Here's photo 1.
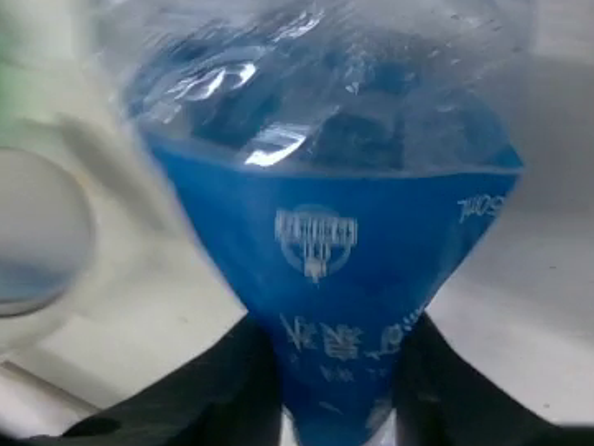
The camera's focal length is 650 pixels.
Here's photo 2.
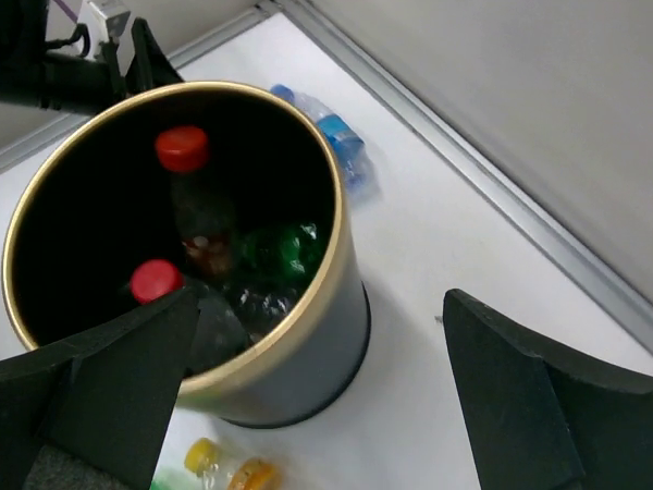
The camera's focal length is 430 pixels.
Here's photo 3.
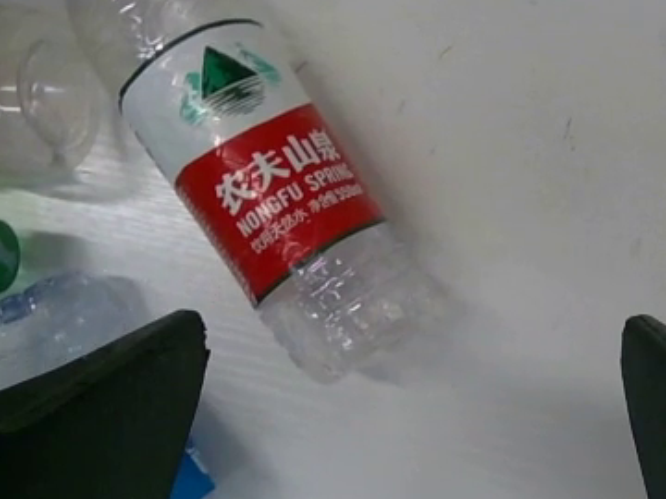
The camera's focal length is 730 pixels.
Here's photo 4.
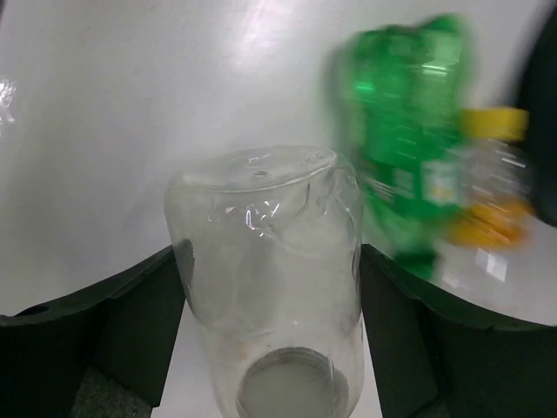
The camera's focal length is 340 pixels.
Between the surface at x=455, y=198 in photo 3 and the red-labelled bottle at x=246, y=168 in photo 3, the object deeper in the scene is the surface at x=455, y=198 in photo 3.
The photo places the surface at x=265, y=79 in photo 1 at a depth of 106mm.
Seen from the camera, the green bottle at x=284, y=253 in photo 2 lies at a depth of 406mm.
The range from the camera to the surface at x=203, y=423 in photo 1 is 76mm.
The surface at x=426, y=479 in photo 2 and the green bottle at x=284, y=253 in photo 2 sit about 263mm from each other.
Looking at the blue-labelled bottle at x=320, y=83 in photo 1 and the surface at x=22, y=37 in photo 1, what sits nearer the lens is the blue-labelled bottle at x=320, y=83 in photo 1.
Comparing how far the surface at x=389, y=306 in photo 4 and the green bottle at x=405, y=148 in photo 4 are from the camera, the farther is the green bottle at x=405, y=148 in photo 4.
